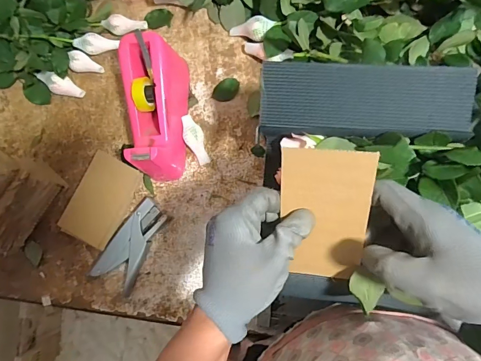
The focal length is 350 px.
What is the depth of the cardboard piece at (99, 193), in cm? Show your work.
Edge pixels: (121, 160), (78, 239)
Physical span ≈ 14.4 cm
Apparent span = sqrt((121 - 78)^2 + (239 - 160)^2) = 90 px
Distance = focal length * physical span / apparent span = 350 * 14.4 / 90 = 56.0 cm
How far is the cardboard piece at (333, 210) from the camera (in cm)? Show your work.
Edge pixels: (329, 149), (329, 277)
Physical span ≈ 11.7 cm
Apparent span = 277 - 149 = 128 px
Distance = focal length * physical span / apparent span = 350 * 11.7 / 128 = 32.0 cm
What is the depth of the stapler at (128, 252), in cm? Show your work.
Edge pixels: (147, 196), (101, 275)
Physical span ≈ 14.4 cm
Apparent span = sqrt((147 - 101)^2 + (275 - 196)^2) = 91 px
Distance = focal length * physical span / apparent span = 350 * 14.4 / 91 = 55.4 cm
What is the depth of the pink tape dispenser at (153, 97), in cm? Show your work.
Edge pixels: (153, 30), (153, 179)
Physical span ≈ 22.5 cm
Apparent span = 179 - 30 = 149 px
Distance = focal length * physical span / apparent span = 350 * 22.5 / 149 = 52.9 cm
